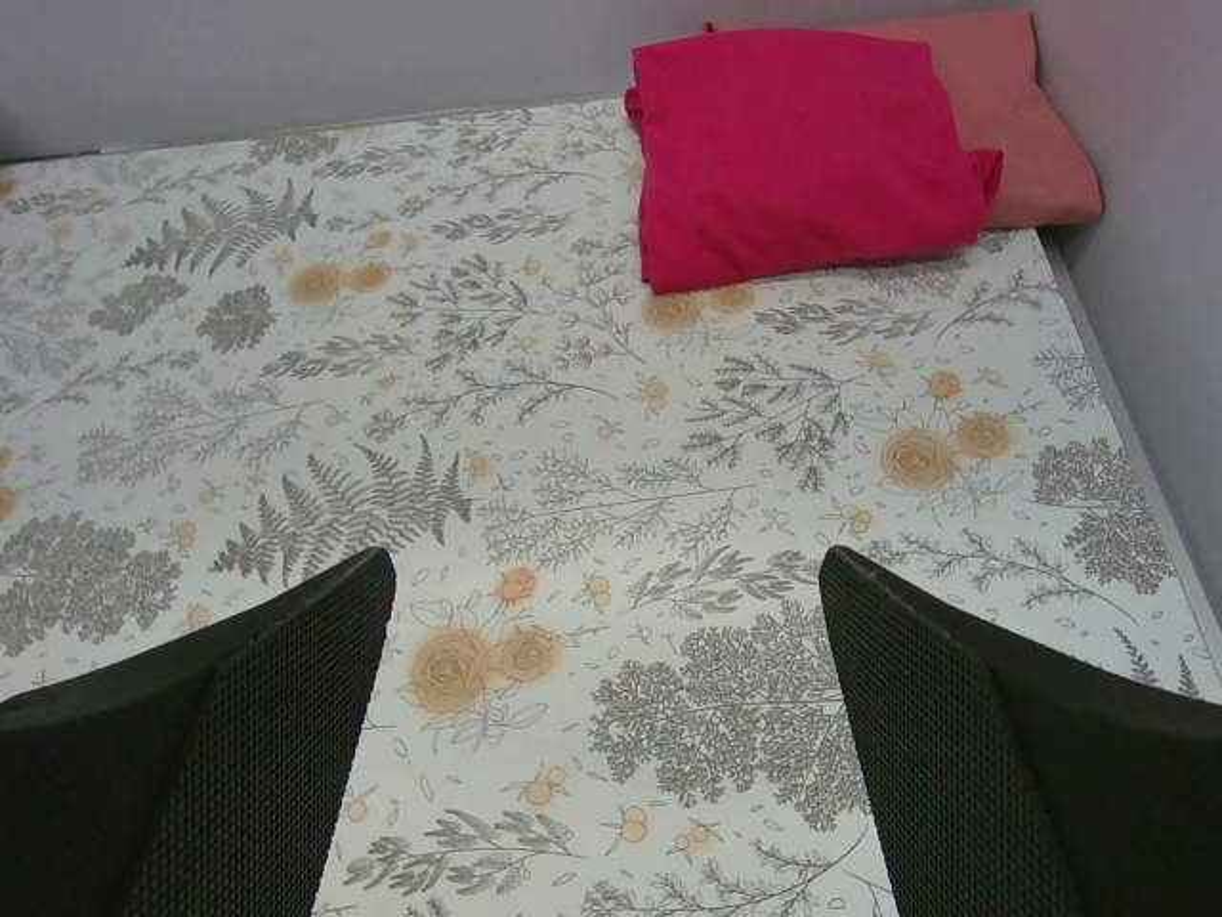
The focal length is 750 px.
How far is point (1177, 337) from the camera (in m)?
0.41
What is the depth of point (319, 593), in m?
0.12
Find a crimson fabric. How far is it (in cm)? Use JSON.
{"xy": [804, 151], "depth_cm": 47.8}
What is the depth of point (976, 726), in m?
0.09
